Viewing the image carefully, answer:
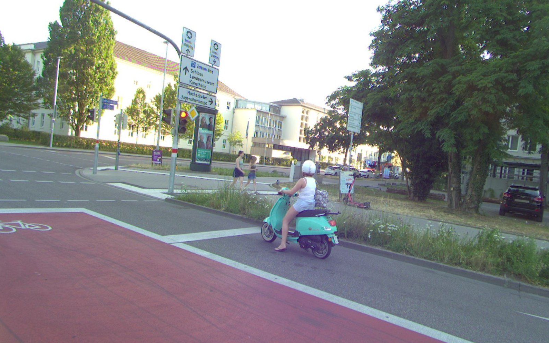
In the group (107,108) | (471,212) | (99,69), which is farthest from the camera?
(99,69)

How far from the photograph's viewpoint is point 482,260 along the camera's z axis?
247 inches

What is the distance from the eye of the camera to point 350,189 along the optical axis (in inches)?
506

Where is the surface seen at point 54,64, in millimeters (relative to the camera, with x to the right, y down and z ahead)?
(-23985, -11254, 38918)

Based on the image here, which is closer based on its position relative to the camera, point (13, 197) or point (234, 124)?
point (13, 197)

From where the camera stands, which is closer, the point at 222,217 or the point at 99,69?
the point at 222,217

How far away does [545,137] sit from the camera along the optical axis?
12.9 meters

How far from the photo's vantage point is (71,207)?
820cm

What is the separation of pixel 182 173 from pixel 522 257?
20.3 meters

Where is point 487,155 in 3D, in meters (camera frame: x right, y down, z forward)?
(9.33, -0.66, 14.34)

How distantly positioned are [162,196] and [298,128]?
67.3 m

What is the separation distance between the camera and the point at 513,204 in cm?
1595

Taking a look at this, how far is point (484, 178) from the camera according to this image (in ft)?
47.5

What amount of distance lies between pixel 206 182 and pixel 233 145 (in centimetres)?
4519

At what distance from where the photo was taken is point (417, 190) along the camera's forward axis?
19865 mm

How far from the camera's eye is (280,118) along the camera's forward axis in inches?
3148

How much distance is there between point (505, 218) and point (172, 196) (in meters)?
14.7

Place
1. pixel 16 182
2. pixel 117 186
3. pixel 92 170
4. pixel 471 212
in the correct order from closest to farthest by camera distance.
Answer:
pixel 16 182 < pixel 117 186 < pixel 471 212 < pixel 92 170

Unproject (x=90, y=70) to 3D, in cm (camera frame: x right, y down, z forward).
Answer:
(-1990, -1062, 3849)

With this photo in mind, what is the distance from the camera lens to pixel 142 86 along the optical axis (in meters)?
58.5

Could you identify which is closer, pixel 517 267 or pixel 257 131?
pixel 517 267

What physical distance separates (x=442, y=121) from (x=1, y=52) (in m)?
44.2

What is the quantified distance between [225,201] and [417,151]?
43.4 feet
